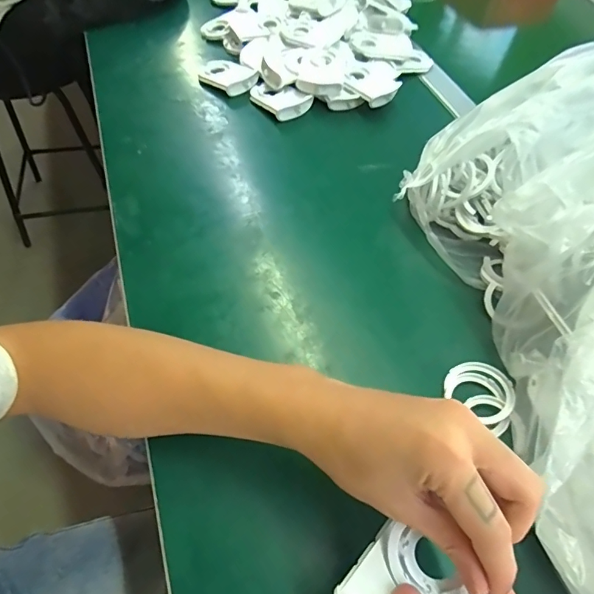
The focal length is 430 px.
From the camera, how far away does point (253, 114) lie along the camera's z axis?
0.563m

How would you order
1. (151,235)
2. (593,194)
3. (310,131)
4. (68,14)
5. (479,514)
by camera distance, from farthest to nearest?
(68,14)
(310,131)
(151,235)
(593,194)
(479,514)

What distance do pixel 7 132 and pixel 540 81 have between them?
56.45 inches

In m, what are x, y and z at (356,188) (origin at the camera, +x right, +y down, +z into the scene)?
(0.066, -0.122, 0.485)

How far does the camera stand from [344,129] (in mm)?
550

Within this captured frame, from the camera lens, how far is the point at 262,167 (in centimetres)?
48.5

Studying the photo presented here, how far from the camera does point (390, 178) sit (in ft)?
1.639

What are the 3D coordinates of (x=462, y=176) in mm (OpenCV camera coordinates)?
(163, -118, 431)

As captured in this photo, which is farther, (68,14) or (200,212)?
(68,14)

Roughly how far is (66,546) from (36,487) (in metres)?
0.794

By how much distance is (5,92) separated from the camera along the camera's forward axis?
1110mm

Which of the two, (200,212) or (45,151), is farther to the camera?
(45,151)

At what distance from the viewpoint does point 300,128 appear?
0.546 meters

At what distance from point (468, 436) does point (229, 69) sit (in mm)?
570

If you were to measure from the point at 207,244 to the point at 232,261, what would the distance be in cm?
3.3

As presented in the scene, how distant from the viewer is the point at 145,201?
1.451ft

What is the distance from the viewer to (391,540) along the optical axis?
23.3cm

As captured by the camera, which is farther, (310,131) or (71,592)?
(310,131)

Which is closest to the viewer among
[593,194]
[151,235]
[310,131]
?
[593,194]

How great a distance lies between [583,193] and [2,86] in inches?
51.75

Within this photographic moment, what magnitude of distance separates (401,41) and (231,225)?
16.61 inches

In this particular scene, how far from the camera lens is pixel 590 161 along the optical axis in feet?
1.135

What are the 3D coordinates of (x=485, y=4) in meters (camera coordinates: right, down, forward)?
(0.391, -0.611, 0.924)
